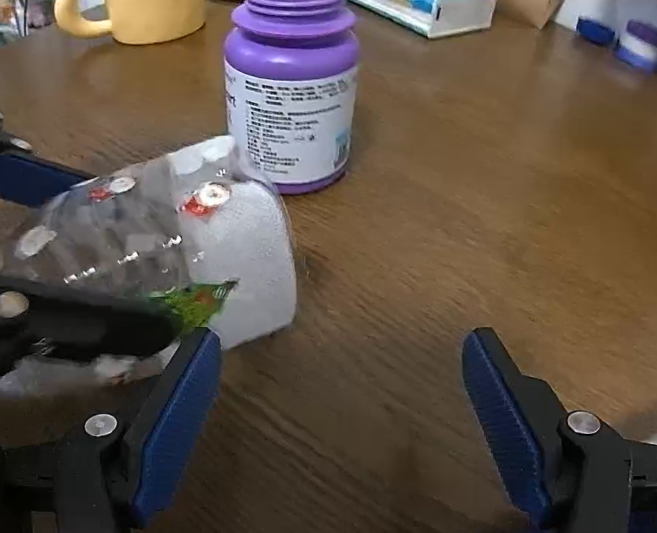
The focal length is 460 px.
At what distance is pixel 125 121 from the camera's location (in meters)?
0.26

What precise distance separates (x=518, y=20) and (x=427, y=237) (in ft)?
1.35

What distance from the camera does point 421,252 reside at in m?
0.20

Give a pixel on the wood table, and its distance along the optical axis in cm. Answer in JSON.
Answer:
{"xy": [498, 230], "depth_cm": 21.5}

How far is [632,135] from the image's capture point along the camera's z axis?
0.972ft

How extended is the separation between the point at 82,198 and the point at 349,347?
0.11 m

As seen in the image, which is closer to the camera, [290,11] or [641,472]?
[641,472]

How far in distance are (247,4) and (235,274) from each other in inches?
4.66

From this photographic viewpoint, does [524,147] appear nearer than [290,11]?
No

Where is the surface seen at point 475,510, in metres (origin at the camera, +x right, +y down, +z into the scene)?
(0.047, 0.082, 0.130)

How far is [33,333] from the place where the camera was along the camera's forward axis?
86 millimetres

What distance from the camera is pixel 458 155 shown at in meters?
0.26

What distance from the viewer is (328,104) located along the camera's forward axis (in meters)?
0.19

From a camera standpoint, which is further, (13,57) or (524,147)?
(13,57)

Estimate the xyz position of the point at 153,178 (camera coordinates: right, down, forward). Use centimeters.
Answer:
(-5.3, -2.6, 13.0)

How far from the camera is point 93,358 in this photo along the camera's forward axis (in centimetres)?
10.3

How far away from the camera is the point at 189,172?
132 mm

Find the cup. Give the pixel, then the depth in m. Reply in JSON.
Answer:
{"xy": [172, 252], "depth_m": 0.119}
